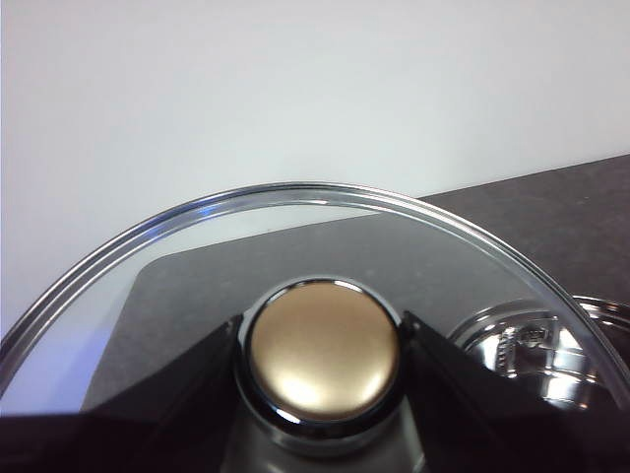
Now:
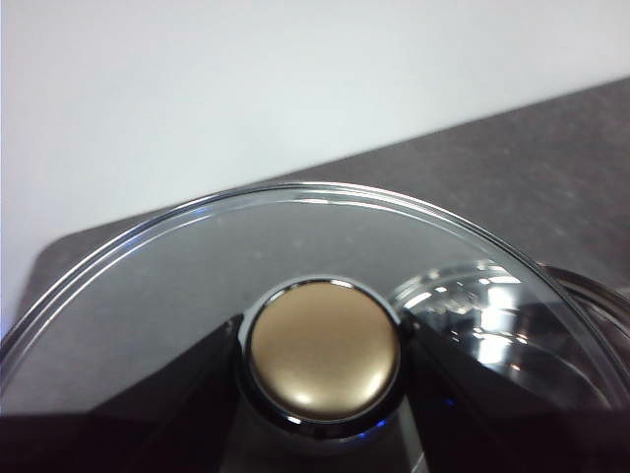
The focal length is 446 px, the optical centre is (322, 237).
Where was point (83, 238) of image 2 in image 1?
[178, 259]
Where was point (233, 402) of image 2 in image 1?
on the gripper
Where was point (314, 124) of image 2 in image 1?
[390, 167]
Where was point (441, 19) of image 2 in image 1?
[518, 76]
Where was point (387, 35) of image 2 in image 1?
[465, 90]
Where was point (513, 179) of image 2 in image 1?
[586, 229]
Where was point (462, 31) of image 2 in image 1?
[538, 87]
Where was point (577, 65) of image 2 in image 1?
out of view
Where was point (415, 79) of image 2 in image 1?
[490, 130]
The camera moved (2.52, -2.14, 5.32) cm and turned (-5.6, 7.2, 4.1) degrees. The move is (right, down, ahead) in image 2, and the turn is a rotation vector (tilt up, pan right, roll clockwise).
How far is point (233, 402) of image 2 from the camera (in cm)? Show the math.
In image 1: it moves with the camera, so can't triangulate
Depth ≈ 11.1 cm
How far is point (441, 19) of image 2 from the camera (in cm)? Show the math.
In image 1: (518, 76)
Lens distortion: small
Corrected for the turn = (518, 76) rotated by (5.6, -7.2, -4.1) degrees = (448, 22)
Parallax in x = 448 - 441 = 7 px, too small to triangulate
Depth ≈ 73.0 cm
